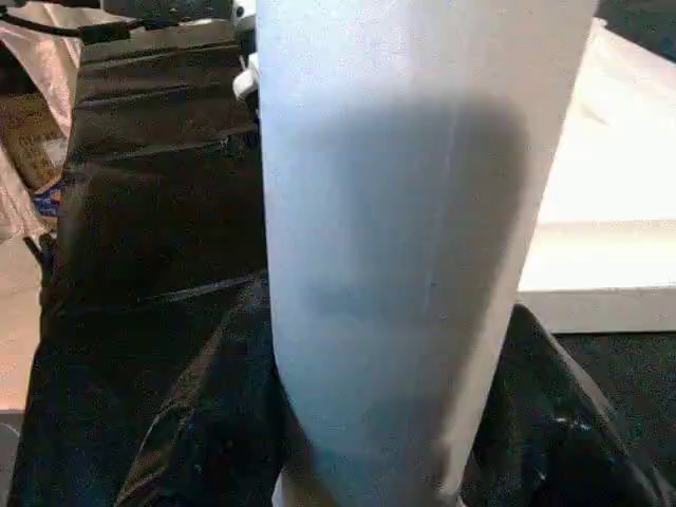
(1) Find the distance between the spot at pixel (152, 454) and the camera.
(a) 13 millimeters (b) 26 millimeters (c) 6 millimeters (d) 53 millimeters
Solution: (d) 53 millimeters
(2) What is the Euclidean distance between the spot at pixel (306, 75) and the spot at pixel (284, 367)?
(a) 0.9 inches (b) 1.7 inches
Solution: (b) 1.7 inches
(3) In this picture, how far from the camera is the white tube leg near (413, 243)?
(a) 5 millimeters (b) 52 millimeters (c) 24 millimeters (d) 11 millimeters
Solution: (b) 52 millimeters
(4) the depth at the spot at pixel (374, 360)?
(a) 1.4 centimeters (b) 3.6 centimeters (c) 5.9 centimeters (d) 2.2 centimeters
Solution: (c) 5.9 centimeters
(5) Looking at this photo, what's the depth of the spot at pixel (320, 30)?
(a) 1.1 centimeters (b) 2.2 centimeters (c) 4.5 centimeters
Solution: (c) 4.5 centimeters
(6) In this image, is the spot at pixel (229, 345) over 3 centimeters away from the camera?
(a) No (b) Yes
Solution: (b) Yes
